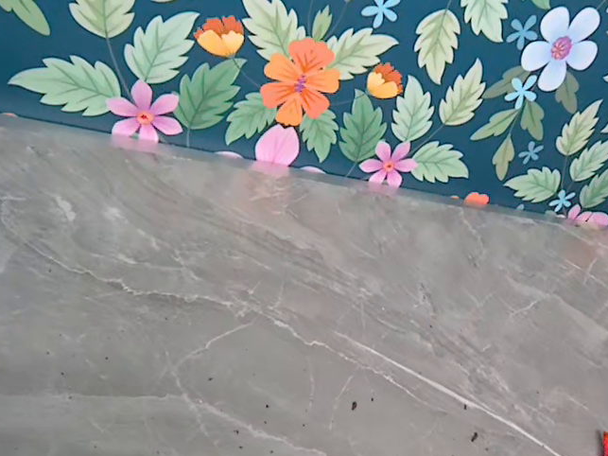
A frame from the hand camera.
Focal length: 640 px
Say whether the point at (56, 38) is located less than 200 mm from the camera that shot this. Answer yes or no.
No.

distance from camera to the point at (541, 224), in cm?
71.4

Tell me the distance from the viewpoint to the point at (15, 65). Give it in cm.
54.3

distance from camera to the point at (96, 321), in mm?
432

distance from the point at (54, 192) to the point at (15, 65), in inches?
4.4

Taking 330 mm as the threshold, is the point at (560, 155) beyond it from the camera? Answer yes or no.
Yes.

